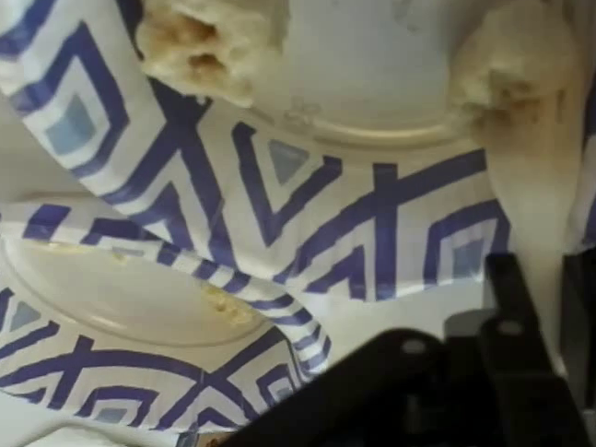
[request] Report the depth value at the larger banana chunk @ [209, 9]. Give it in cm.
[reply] about 15.0 cm
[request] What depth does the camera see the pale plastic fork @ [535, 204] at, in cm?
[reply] about 16.0 cm
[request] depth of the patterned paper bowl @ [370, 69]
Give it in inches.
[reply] about 7.0 in
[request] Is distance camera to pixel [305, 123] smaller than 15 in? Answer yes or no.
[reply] yes
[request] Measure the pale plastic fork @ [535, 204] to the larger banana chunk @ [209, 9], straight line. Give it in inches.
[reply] about 3.4 in
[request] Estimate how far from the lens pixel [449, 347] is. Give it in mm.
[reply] about 125 mm
